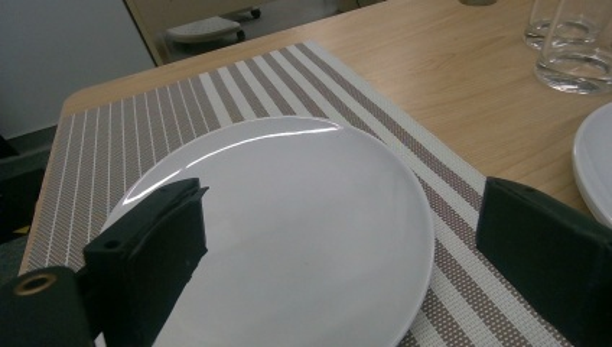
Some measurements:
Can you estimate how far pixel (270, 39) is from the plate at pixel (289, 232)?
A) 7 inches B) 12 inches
B
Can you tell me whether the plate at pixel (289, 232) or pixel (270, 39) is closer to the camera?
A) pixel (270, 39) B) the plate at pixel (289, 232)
B
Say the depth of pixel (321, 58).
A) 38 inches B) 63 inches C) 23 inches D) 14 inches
D
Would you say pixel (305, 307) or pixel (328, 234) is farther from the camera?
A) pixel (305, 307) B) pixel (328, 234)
B
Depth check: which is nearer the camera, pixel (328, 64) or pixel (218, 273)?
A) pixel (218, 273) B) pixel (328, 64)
A
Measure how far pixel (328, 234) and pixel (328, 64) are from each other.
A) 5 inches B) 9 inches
B
